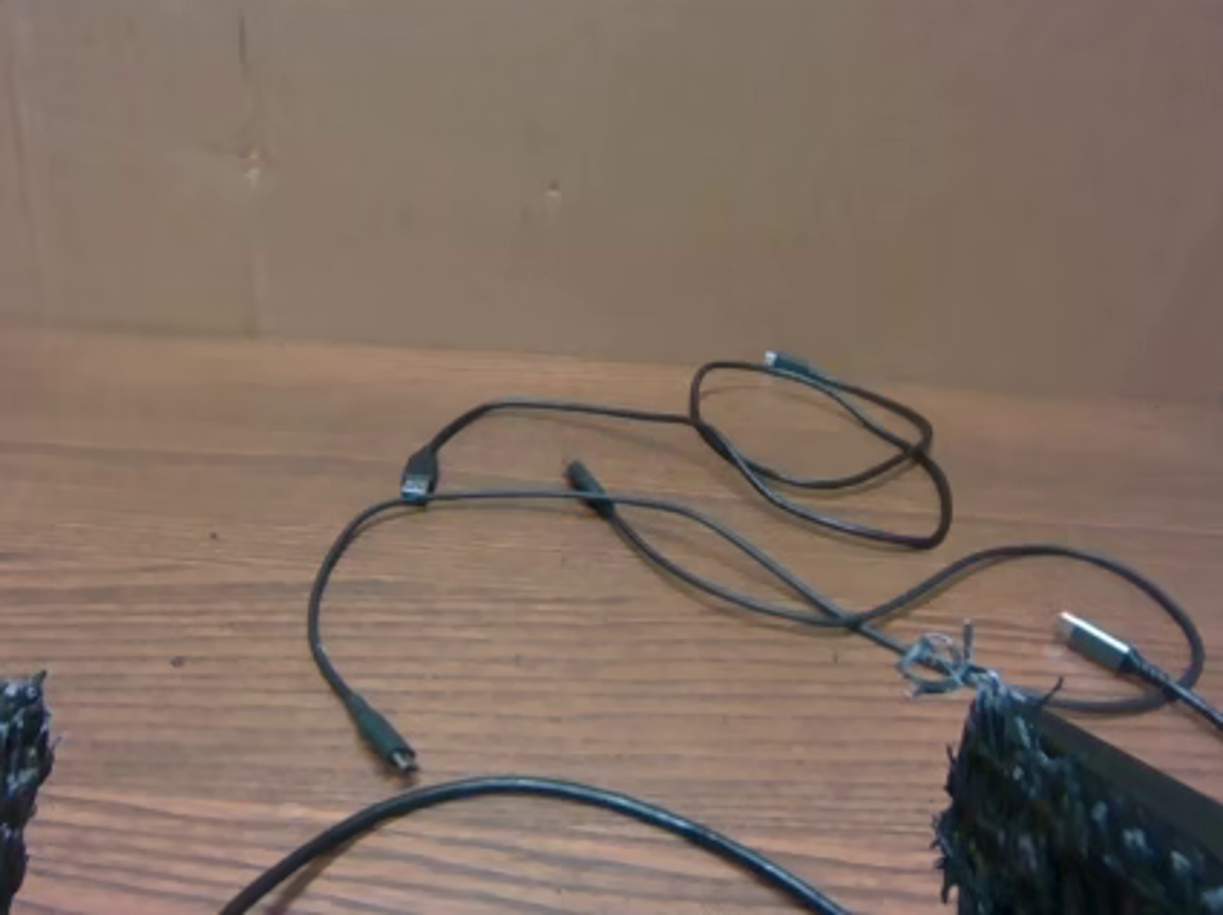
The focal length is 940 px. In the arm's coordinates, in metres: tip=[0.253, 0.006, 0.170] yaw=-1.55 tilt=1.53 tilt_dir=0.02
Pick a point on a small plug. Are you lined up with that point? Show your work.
Small plug: at (384, 740)
Going straight down, the gripper lands: below the image
Offset right in the image ≈ -0.033 m
Offset up in the image ≈ 0.160 m
Image right, in the arm's axes = (cos(yaw), sin(yaw)) = (cos(-1.55), sin(-1.55)) = (0.021, -1.000)
Image up, in the arm's axes = (-sin(yaw), cos(yaw)) = (1.000, 0.021)
Move = offset right * image right + offset up * image up = -0.033 * (0.021, -1.000) + 0.160 * (1.000, 0.021) = (0.159, 0.036) m
New position = tip + move = (0.253, 0.006) + (0.159, 0.036) = (0.412, 0.042) m
Distance to move = sqrt(0.159^2 + 0.036^2) = 0.163 m
Lined up (within 0.02 m)? 0.163 >= 0.02, so no
